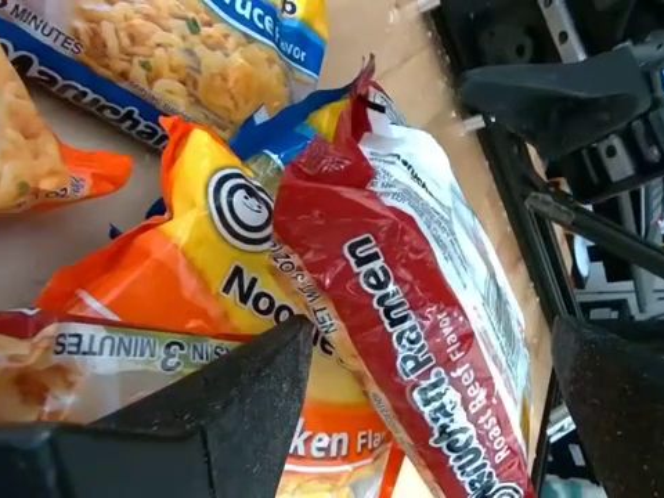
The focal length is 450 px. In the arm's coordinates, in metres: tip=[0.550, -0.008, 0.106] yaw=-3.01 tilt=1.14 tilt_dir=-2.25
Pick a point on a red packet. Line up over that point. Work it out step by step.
Red packet: at (418, 277)
Spot straight below the gripper: (409, 333)
Offset right in the image ~ -0.003 m
Offset up in the image ~ 0.014 m
Image right, in the arm's axes = (cos(yaw), sin(yaw)) = (cos(-3.01), sin(-3.01)) = (-0.991, -0.131)
Image up, in the arm's axes = (-sin(yaw), cos(yaw)) = (0.131, -0.991)
Move = offset right * image right + offset up * image up = -0.003 * (-0.991, -0.131) + 0.014 * (0.131, -0.991) = (0.005, -0.013) m
New position = tip + move = (0.550, -0.008) + (0.005, -0.013) = (0.555, -0.021) m
Length of the move = sqrt(0.005**2 + (-0.013)**2) = 0.014 m
Already lined up (within 0.02 m)? 0.014 < 0.02, so yes
